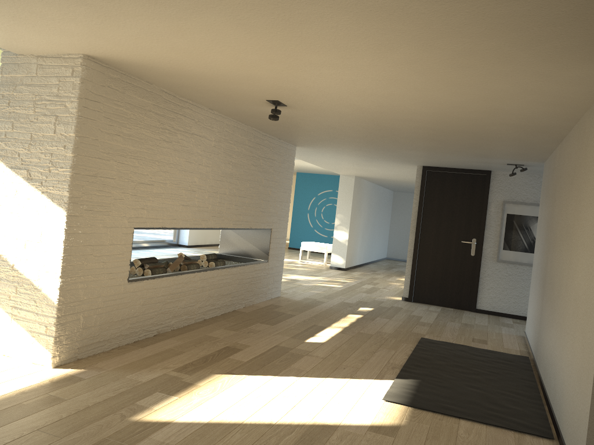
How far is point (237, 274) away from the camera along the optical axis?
17.9 feet

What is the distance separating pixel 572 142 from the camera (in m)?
3.74

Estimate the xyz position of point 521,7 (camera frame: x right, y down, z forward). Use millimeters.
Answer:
(810, -752, 1858)

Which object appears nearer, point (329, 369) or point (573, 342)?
point (573, 342)

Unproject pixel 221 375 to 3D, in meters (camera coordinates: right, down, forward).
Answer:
(-0.50, 1.05, 3.39)

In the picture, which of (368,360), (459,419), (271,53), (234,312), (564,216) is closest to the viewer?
(271,53)

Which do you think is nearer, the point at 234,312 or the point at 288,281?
the point at 234,312

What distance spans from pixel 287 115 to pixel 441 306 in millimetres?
4083

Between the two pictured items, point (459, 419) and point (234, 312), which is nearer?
point (459, 419)

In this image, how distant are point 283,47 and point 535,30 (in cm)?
117

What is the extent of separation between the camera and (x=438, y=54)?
2466 millimetres

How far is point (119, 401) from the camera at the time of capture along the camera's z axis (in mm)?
2792

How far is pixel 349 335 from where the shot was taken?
4895mm

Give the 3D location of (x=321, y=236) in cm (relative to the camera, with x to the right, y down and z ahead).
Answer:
(68, 58, 1428)

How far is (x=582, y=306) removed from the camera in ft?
8.80

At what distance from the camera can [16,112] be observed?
11.0 ft

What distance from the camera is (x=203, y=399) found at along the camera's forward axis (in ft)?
9.68

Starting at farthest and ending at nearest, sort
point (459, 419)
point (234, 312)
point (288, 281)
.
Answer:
1. point (288, 281)
2. point (234, 312)
3. point (459, 419)

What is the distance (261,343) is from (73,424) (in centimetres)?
197

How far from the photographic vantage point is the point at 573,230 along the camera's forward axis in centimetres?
325

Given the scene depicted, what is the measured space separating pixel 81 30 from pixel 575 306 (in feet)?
10.1

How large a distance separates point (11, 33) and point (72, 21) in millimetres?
583

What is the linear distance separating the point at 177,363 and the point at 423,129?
2.77 metres
